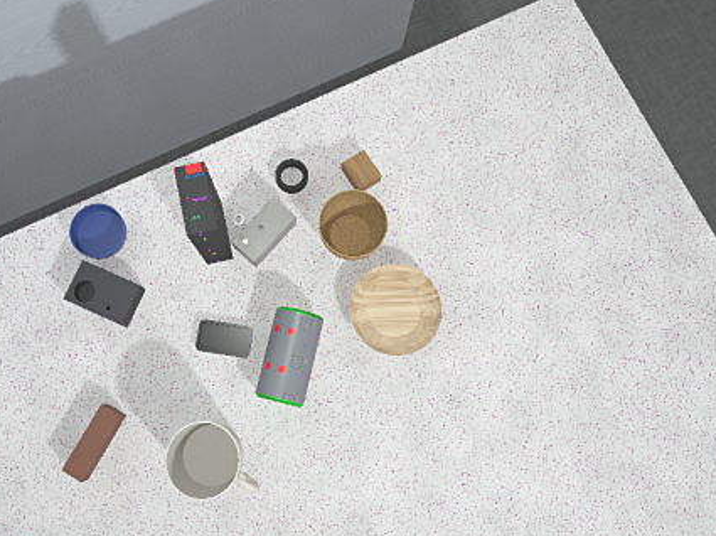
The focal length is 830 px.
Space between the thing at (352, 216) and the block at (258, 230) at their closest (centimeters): 3.3
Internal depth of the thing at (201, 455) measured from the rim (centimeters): 10.9
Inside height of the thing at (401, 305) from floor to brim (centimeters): 2.4
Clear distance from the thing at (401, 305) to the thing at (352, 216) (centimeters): 1.9
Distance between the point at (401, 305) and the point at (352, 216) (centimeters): 14.3
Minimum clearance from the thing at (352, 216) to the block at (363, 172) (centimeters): 1.8
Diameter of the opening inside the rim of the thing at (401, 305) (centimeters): 12.3
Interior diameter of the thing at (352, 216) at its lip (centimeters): 8.9
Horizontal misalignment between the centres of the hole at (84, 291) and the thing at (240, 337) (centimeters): 19.7
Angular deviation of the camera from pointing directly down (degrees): 10
